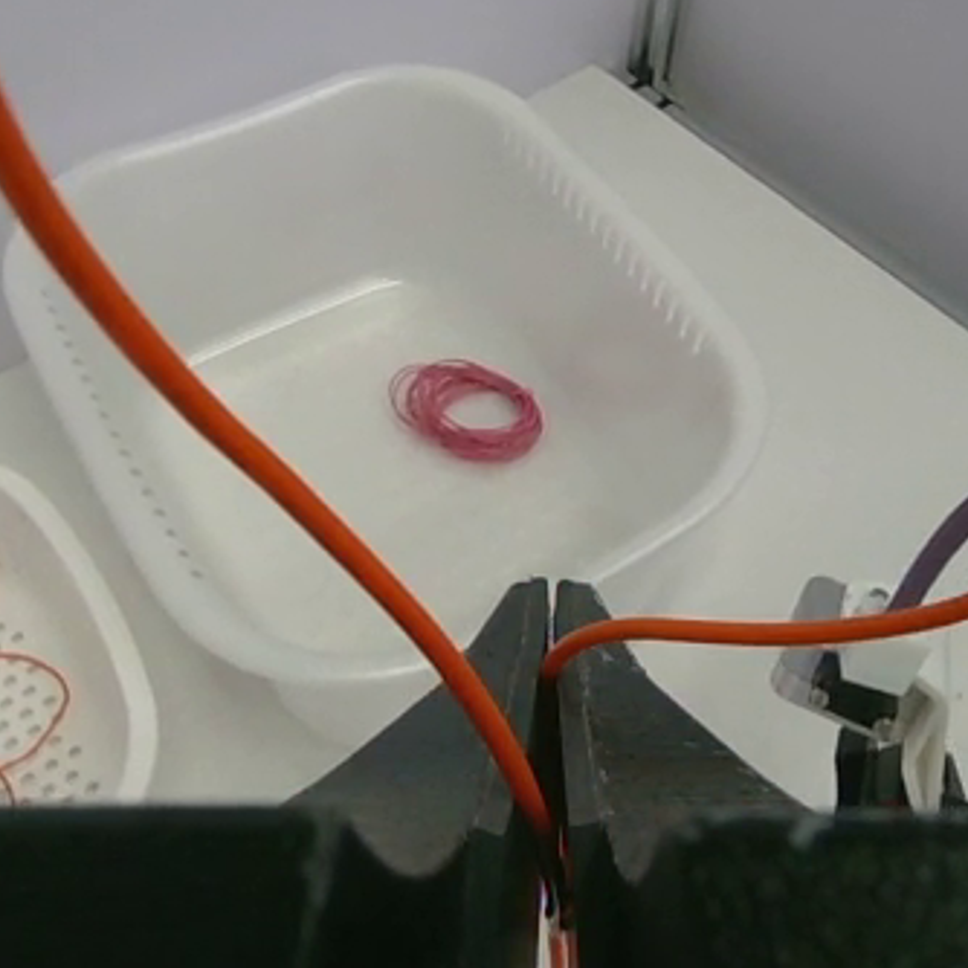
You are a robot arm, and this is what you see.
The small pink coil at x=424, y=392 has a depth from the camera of 68.3 centimetres.
